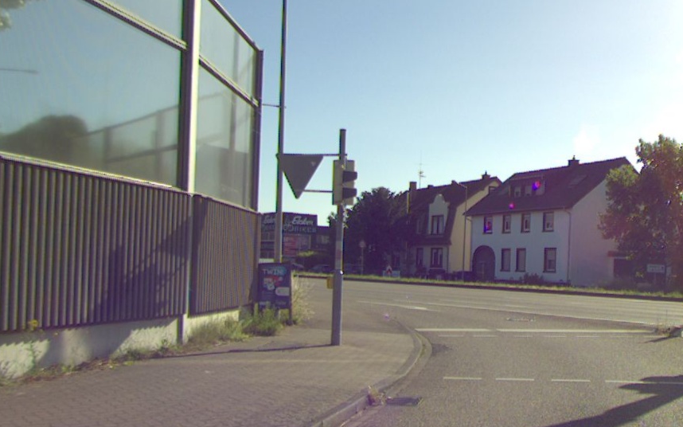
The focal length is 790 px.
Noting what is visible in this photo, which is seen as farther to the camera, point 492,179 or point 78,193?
point 492,179

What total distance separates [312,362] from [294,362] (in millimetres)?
283

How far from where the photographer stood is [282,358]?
10780 millimetres

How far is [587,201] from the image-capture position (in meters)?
59.5

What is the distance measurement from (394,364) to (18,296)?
16.1 feet

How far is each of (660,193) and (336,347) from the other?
42834 mm

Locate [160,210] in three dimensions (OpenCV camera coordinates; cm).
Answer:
(-242, -2, 1110)

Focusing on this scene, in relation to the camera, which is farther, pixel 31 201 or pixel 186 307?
pixel 186 307

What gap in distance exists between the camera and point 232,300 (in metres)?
13.9

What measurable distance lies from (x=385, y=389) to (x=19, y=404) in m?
3.79

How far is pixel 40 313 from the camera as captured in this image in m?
8.88

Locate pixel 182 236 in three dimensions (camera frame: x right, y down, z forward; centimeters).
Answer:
(-224, 32, 1164)

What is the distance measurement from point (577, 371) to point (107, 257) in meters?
6.23

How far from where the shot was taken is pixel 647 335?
1475 centimetres

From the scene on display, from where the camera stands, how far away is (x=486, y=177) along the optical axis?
78.3m

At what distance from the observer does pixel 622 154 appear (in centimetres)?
6138

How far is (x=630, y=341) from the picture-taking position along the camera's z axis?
13.9 meters

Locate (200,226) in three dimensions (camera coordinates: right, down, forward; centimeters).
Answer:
(-208, 21, 1220)

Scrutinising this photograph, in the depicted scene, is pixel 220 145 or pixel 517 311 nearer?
pixel 220 145

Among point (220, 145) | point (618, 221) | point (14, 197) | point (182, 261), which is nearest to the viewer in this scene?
point (14, 197)

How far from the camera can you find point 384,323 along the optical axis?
1630 cm

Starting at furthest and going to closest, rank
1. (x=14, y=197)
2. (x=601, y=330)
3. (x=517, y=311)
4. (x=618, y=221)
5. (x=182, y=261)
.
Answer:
(x=618, y=221), (x=517, y=311), (x=601, y=330), (x=182, y=261), (x=14, y=197)

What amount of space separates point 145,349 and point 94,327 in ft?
2.79
